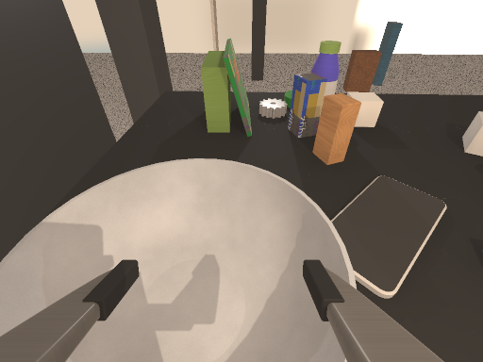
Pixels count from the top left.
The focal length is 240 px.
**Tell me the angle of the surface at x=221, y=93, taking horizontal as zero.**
Around 90 deg

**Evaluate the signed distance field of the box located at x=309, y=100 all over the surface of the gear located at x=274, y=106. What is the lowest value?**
Around 0.046 m

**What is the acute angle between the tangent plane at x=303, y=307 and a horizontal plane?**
Around 49 deg

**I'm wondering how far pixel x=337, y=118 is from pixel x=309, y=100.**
Around 0.078 m

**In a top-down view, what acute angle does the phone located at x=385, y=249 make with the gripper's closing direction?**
Around 43 deg

